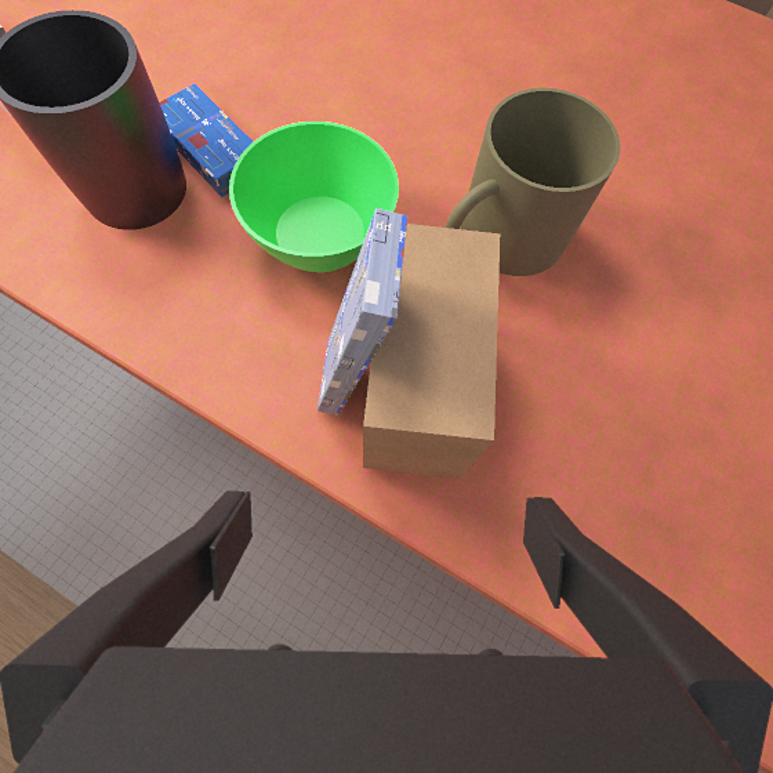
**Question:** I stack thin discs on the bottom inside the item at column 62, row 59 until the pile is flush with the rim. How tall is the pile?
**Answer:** 10.9 centimetres

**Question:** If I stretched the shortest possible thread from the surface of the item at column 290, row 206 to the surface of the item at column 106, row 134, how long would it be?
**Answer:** 5.5 centimetres

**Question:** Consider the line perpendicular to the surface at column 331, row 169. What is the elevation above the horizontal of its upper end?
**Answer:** 26°

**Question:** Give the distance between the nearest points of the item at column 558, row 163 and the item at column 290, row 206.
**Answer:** 3.8 centimetres

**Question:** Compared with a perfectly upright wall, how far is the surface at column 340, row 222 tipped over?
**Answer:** 90°

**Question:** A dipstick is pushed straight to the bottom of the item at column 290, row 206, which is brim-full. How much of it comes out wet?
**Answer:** 5.3 centimetres

